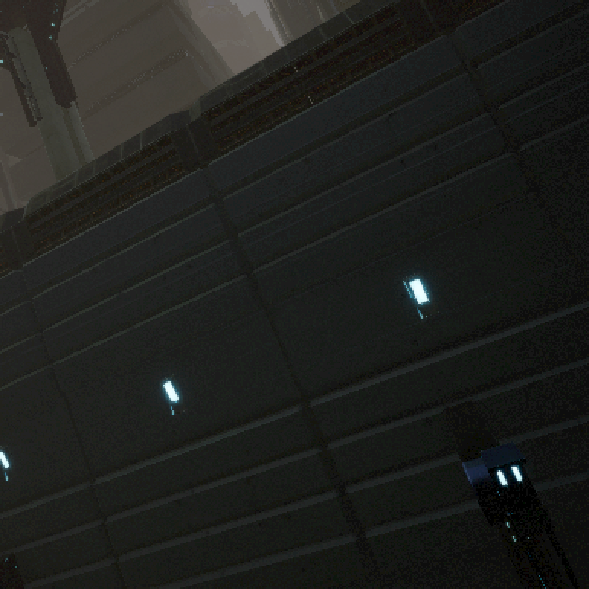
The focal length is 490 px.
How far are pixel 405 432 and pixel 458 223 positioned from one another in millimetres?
4421

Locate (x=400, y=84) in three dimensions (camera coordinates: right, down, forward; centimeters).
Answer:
(218, -448, 1046)

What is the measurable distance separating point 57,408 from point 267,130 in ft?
29.7

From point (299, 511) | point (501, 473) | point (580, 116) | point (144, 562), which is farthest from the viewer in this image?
point (144, 562)

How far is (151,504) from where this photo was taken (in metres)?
11.9

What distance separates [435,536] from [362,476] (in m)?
1.70

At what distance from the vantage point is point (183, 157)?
468 inches

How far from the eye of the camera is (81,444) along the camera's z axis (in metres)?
12.5

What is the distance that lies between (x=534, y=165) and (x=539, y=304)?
8.85 feet

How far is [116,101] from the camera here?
23.5 meters

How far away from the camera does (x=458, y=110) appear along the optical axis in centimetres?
1026

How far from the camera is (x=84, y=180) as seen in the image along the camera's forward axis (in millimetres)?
12604

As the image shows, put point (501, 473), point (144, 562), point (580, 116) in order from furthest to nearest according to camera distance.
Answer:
point (144, 562) > point (580, 116) > point (501, 473)

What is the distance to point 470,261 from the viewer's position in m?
10.5

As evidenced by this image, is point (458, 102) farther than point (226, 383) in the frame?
No

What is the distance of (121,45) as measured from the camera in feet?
76.6

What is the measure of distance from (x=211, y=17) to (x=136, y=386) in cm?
7233

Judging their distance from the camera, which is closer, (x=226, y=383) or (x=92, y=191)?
(x=226, y=383)

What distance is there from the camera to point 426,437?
10563 mm

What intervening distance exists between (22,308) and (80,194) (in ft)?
11.5

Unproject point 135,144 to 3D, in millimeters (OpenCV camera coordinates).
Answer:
(-4365, -4094, 12526)

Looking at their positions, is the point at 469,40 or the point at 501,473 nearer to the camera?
the point at 501,473

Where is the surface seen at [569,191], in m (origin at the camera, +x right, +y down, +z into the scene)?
(5.21, -2.04, 10.14)
